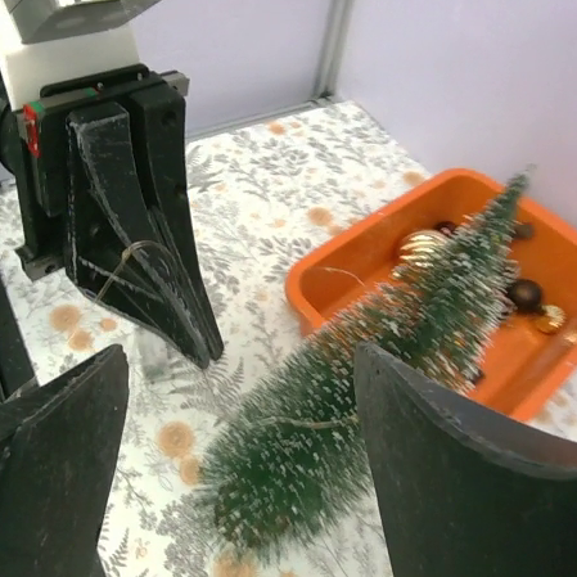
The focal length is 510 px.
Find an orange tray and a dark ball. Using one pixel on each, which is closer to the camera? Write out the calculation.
Orange tray: pixel (517, 396), depth ≈ 53.9 cm
Dark ball: pixel (526, 293), depth ≈ 66.8 cm
Compare the depths: 53.9 < 66.8
Closer: orange tray
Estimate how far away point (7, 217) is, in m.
0.731
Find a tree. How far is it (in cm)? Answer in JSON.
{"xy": [285, 473], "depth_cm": 32.6}
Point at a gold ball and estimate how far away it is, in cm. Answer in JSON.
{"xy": [551, 319], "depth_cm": 66.4}
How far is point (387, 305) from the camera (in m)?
0.276
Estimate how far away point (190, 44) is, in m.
0.821
